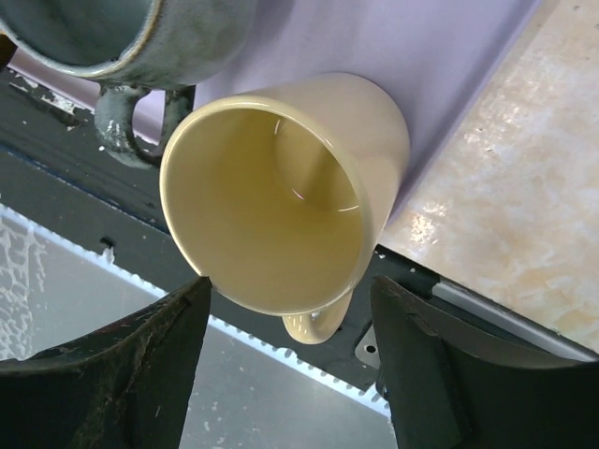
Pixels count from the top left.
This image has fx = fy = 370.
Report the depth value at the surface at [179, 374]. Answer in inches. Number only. 4.1
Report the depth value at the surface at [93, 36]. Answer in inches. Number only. 6.4
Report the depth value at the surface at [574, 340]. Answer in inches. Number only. 8.7
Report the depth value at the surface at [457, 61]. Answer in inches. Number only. 6.7
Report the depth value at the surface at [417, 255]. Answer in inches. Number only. 8.9
